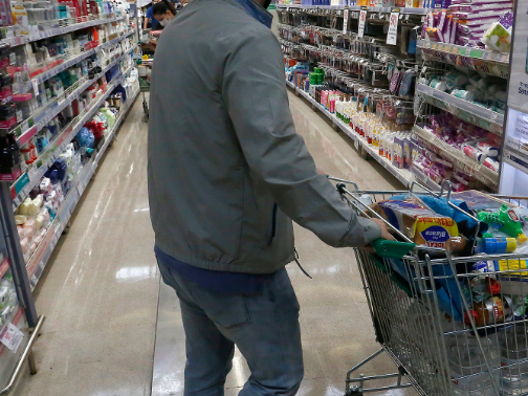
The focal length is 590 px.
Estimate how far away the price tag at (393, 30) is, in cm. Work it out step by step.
Opposite edges: (394, 12), (390, 45)
Actual size ≈ 30.8 cm
Apparent size = √((394 - 390)² + (45 - 12)²) = 33 px
Distance from the camera = focal length · actual size / apparent size = 590 · 30.8 / 33 = 550.7 cm
